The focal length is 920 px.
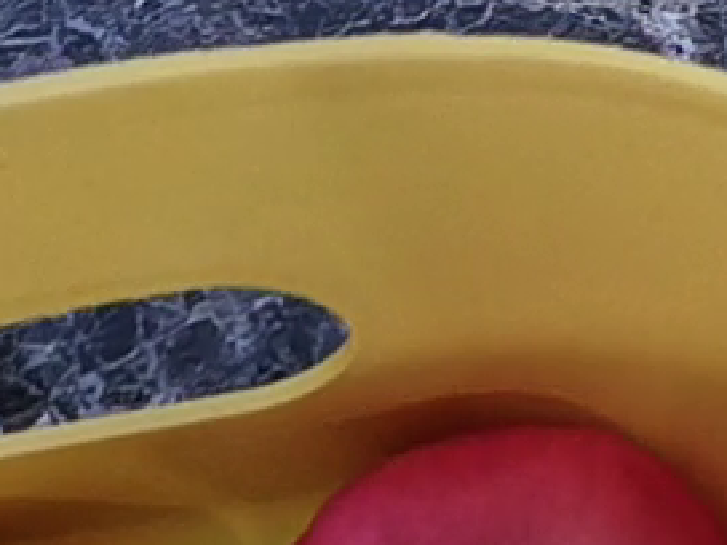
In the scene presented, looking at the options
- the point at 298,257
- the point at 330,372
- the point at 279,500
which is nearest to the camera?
the point at 298,257

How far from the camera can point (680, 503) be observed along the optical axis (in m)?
0.110

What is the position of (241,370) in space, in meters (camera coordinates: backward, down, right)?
(-0.179, 0.019, -0.024)

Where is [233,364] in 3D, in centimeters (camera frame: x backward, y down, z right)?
(-18.0, 1.8, -2.6)

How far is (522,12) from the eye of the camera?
209 mm

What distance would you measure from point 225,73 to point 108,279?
28 mm

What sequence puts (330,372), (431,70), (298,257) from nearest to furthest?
(431,70) → (298,257) → (330,372)

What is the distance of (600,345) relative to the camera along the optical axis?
10.0 cm

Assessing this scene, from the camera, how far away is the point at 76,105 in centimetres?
6.5

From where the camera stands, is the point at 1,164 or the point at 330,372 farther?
the point at 330,372

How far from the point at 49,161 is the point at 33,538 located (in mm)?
101

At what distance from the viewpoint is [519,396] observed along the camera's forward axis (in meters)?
0.116

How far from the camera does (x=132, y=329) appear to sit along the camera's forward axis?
0.182m

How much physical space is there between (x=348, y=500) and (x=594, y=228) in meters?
0.051

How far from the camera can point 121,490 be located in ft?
0.450

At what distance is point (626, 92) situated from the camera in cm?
6.4

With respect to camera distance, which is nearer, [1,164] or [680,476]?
[1,164]

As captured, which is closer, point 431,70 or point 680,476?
point 431,70

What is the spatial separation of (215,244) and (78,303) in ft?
0.054

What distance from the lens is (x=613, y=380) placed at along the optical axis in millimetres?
107

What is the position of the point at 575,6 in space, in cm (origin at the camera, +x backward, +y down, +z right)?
(-20.9, -6.4, 4.9)
